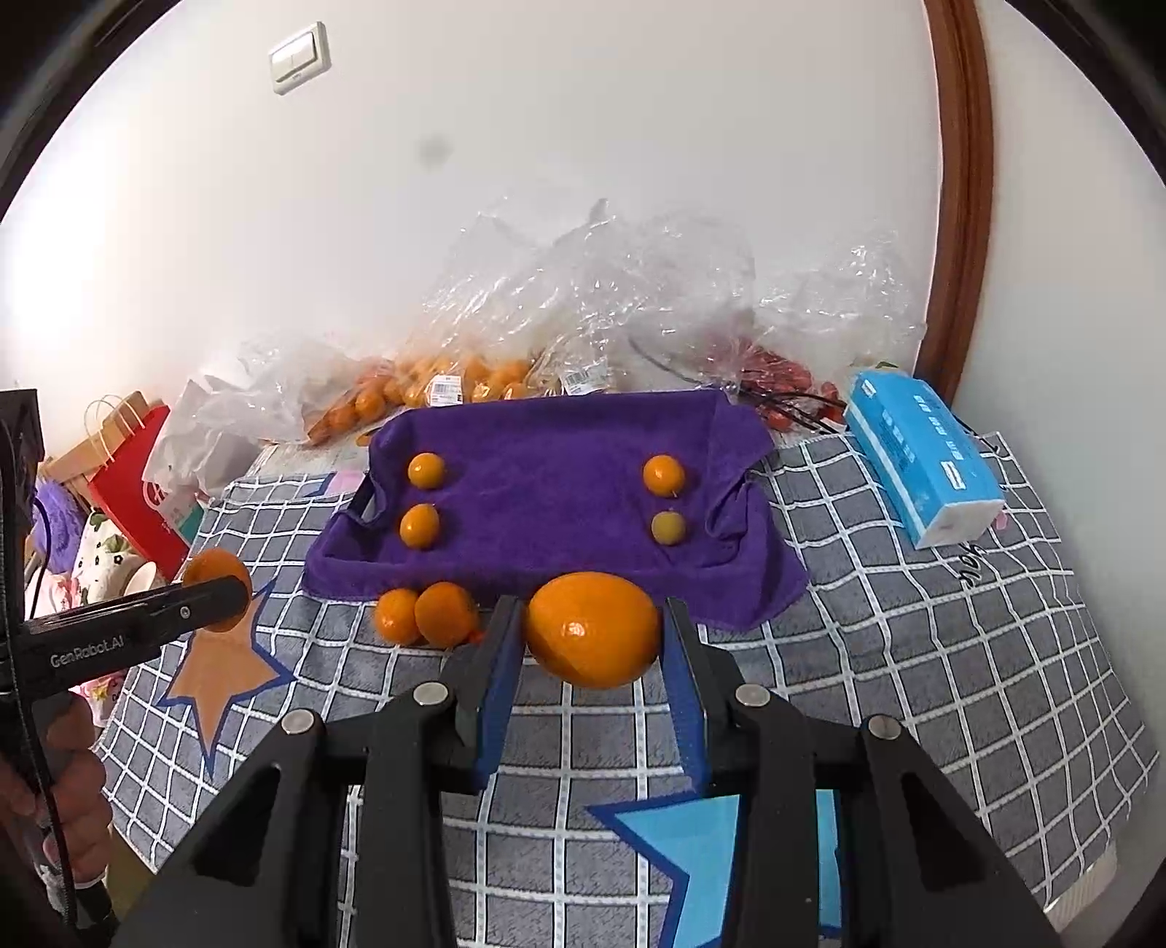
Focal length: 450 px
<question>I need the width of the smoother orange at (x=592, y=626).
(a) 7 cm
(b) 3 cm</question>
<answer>b</answer>
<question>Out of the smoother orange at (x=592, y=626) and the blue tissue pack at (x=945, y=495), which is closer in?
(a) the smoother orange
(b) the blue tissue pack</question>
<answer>a</answer>
